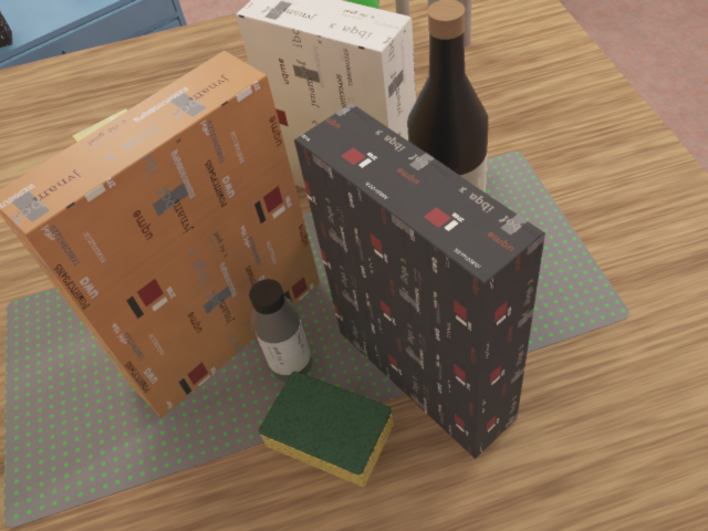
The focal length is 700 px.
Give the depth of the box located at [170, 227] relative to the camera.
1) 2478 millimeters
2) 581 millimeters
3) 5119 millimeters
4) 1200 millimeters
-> 2)
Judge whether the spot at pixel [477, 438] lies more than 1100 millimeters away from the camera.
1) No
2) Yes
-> 1)
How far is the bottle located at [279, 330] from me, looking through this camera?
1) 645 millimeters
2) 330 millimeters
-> 1)
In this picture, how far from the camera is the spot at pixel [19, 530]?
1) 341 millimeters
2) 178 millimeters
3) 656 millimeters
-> 3)
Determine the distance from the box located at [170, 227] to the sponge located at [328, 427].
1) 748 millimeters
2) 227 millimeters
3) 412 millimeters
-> 2)
